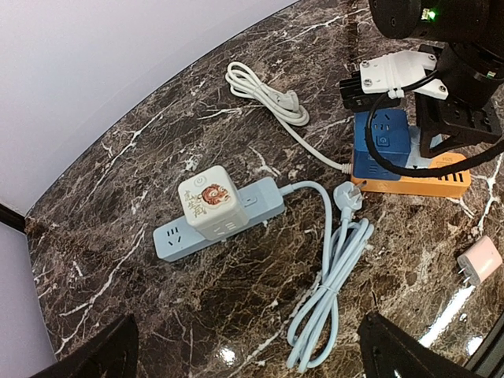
Pushing the blue cube socket away from the white adapter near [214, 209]: right or left, camera view?
right
For the blue cube socket to switch to the other side of the gripper, must it move left or right in the camera's view?
left
Which is safer from a crop that removes the top part of the photo, the white adapter or the blue cube socket?
the white adapter
